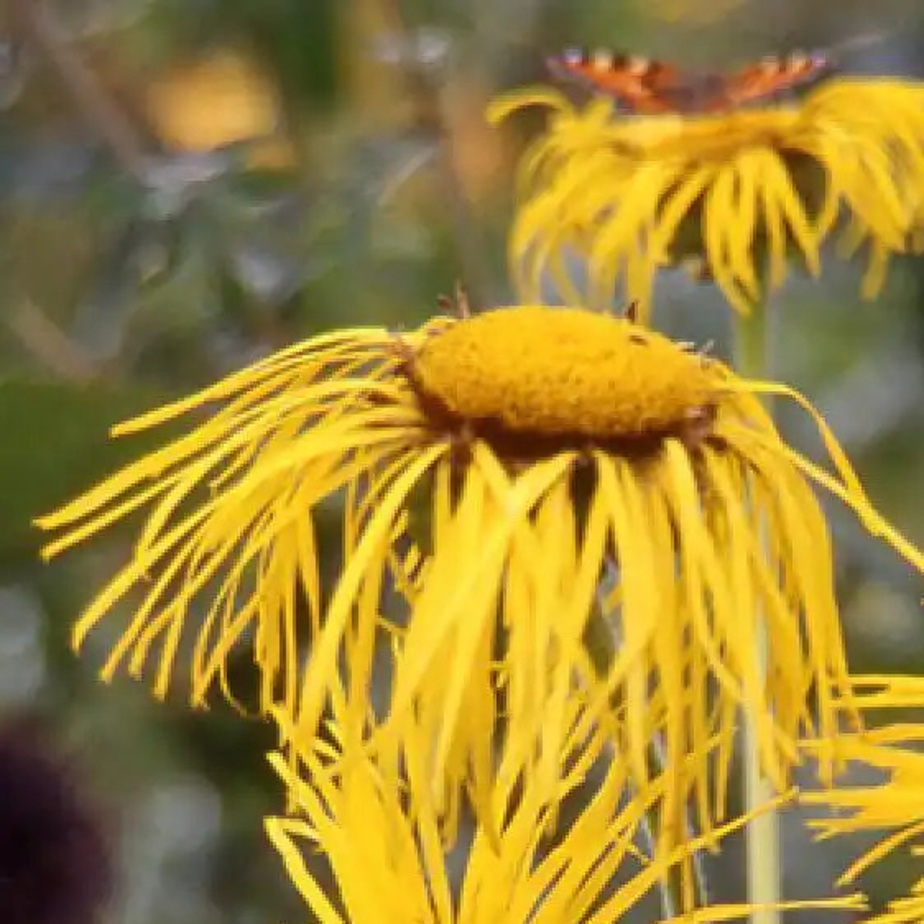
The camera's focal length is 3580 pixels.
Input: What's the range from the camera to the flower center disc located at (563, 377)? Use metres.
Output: 0.492 m
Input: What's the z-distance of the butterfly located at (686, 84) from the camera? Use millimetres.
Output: 658 mm
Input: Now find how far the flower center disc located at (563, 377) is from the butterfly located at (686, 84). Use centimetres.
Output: 18.2 cm
